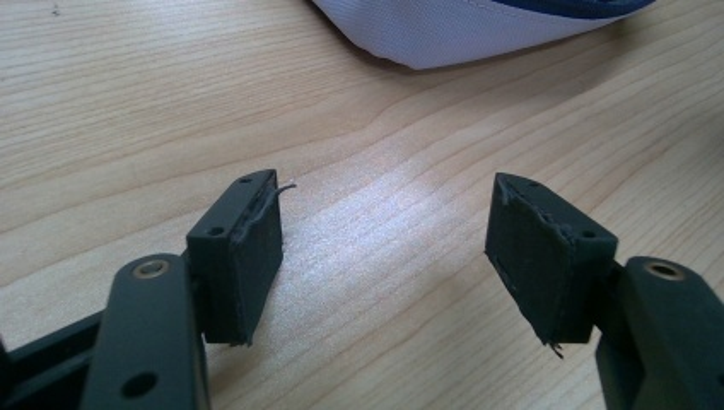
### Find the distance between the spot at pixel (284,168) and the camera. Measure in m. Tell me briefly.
The spot at pixel (284,168) lies at roughly 0.119 meters from the camera.

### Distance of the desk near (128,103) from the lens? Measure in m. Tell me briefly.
From where the picture was taken, the desk near (128,103) is about 0.118 meters away.

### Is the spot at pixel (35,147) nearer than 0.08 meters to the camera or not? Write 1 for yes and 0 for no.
0

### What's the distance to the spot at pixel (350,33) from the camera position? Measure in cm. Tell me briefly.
From the lens, the spot at pixel (350,33) is about 14.4 centimeters away.

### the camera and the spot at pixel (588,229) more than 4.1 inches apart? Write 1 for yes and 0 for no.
0

